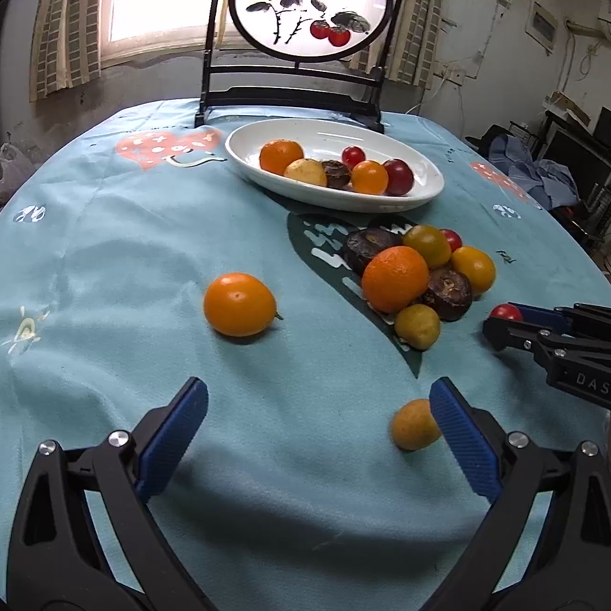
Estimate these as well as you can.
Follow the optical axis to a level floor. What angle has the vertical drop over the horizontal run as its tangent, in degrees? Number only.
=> 50
